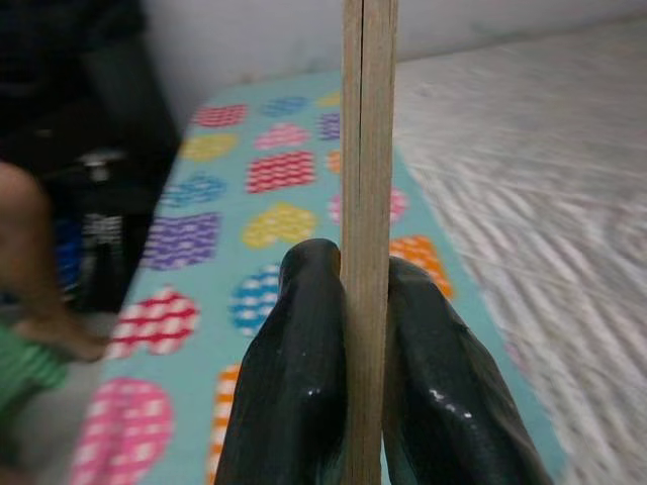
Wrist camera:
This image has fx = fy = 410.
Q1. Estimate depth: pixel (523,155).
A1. about 74.7 cm

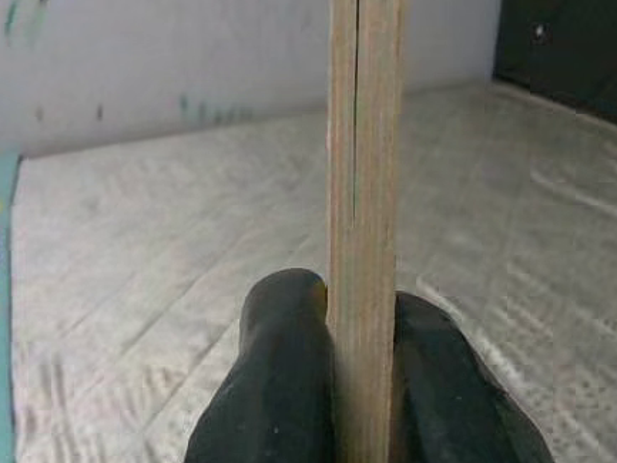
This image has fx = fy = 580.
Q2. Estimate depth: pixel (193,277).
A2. about 83.1 cm

